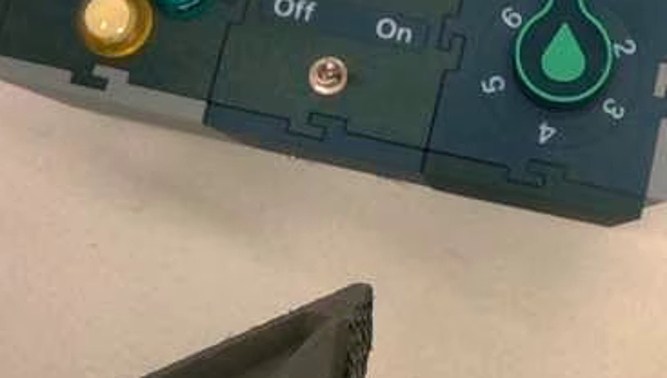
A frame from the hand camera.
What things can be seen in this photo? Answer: A dark panel of interlocking sections with a toggle switch, a numbered dial, a yellow button and part of a teal round piece is in view, along with a pale surface and a dark gripper finger.
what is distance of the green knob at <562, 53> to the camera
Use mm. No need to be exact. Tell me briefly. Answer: Roughly 319 millimeters from the viewpoint.
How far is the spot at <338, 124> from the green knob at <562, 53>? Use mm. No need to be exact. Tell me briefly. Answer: My estimate is 104 millimeters.
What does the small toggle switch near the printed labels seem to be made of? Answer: It seems to be made of shiny metal.
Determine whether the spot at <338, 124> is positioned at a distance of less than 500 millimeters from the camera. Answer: Yes.
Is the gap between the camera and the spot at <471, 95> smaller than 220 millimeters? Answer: No.
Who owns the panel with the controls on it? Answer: I can't tell who owns it from the photo.
